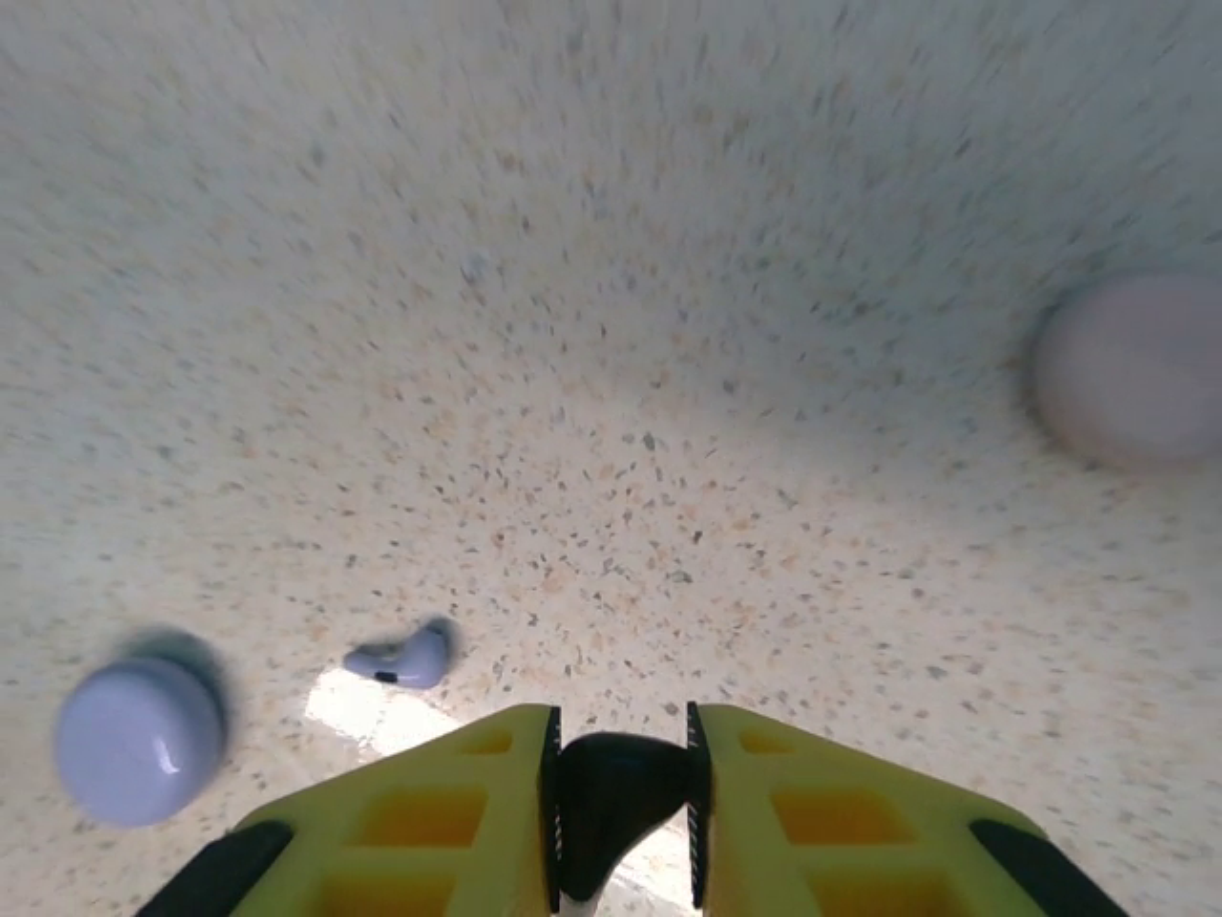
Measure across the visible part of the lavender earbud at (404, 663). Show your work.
True span ≈ 2.7 cm
Edge pixels: (364, 678), (455, 644)
Span in pixels = √((455 - 364)² + (678 - 644)²) = 97 px
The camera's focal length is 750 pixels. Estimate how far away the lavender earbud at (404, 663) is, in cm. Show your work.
Distance = focal length × true span / span in pixels = 750 × 2.7 / 97 = 20.9 cm
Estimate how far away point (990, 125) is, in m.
0.196
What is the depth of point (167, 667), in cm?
22.4
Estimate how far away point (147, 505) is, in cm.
23.7
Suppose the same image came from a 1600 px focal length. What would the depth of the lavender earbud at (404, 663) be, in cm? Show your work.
Distance = focal length × true span / span in pixels = 1600 × 2.7 / 97 = 44.5 cm
